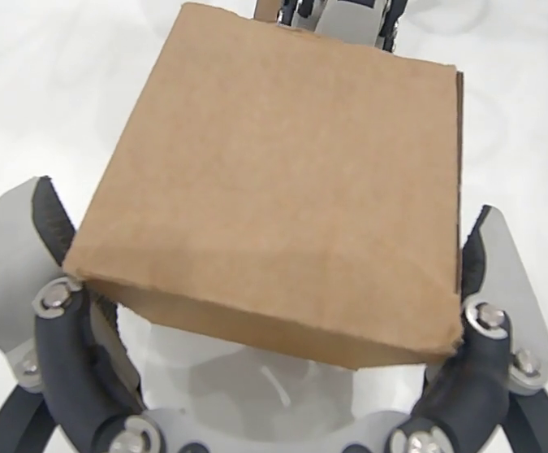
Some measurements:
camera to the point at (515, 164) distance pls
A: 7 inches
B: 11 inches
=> A
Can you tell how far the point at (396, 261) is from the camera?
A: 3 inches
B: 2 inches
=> A
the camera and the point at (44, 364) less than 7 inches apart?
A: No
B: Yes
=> B
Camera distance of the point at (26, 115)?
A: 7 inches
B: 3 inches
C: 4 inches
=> A
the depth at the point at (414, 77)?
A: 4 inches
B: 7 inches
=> A
